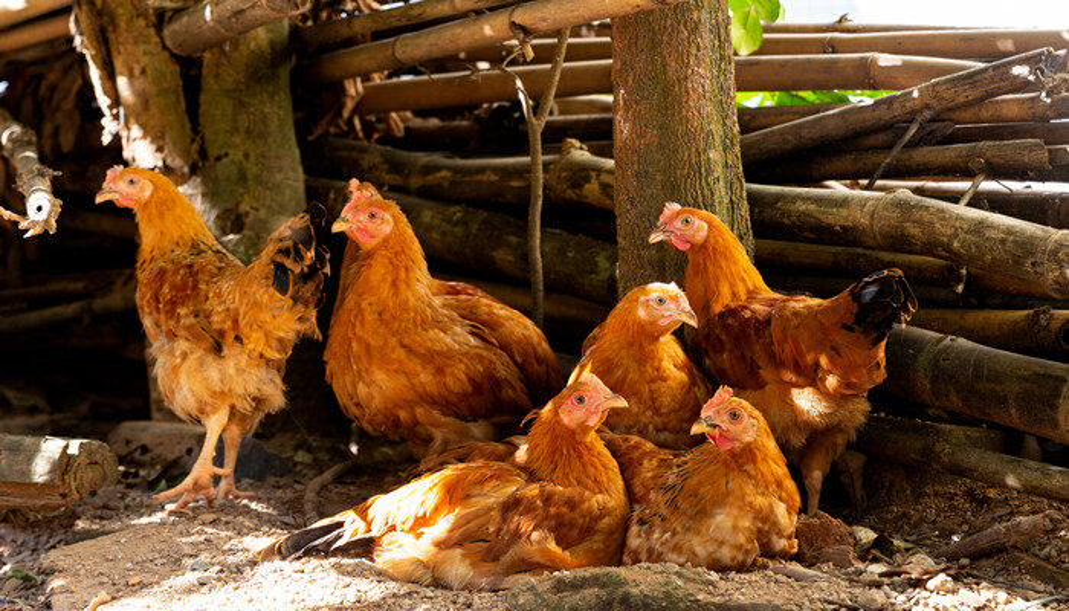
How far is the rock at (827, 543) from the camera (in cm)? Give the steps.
Edge pixels: (797, 537), (855, 537)
Actual span ≈ 23.0 cm
Span in the image = 855 - 797 = 58 px
Focal length ≈ 910 px
Depth = focal length × actual span / span in the image = 910 × 23.0 / 58 = 360.9 cm
